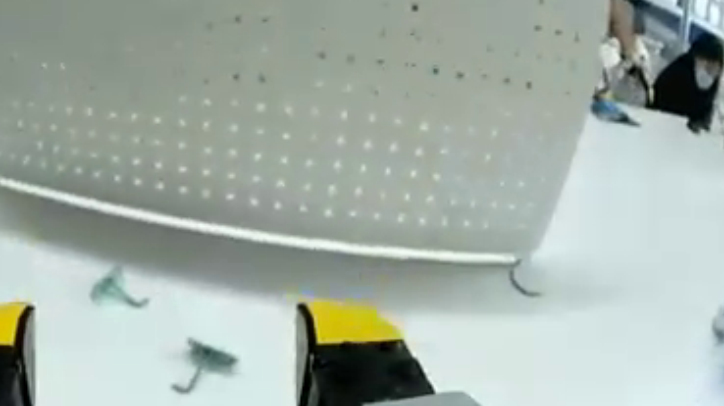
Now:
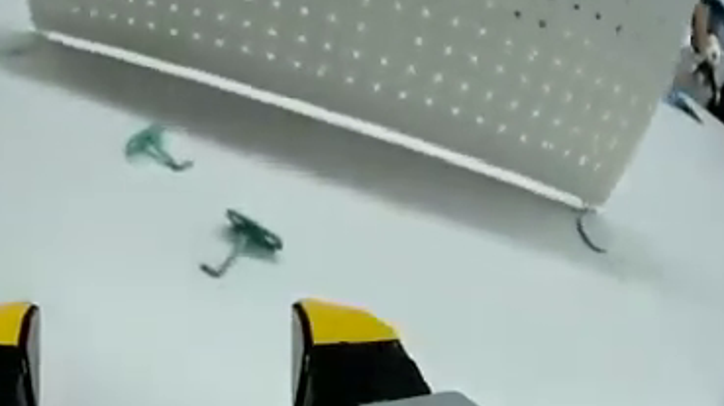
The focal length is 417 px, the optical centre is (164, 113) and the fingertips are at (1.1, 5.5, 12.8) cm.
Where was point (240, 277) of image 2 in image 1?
[205, 392]
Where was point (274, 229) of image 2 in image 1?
[229, 348]
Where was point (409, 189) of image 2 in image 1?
[346, 290]
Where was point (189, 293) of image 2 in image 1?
out of view
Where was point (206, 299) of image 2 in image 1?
out of view
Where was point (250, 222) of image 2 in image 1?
[206, 346]
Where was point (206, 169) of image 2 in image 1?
[163, 304]
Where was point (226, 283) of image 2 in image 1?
[194, 398]
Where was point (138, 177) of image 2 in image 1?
[103, 317]
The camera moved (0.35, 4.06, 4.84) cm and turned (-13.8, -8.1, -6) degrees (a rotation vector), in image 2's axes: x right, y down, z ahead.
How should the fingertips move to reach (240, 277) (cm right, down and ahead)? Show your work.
Same point in image 1: (205, 392)
Lens distortion: too large to triangulate
Depth: about 24.1 cm
Right of the camera: about 4.7 cm
Down from the camera: about 10.2 cm
From the fingertips = (right, down, depth) - fingertips = (4.7, 10.2, 24.1) - (1.1, 5.5, 12.8) = (3.6, 4.7, 11.3) cm
Would closing now pinch that exact spot? no
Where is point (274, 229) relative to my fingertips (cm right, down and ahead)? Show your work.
Same point in image 1: (229, 348)
Lens distortion: too large to triangulate
Depth: about 27.3 cm
Right of the camera: about 7.6 cm
Down from the camera: about 8.0 cm
From the fingertips = (right, down, depth) - fingertips = (7.6, 8.0, 27.3) - (1.1, 5.5, 12.8) = (6.5, 2.5, 14.5) cm
Would closing now pinch that exact spot? no
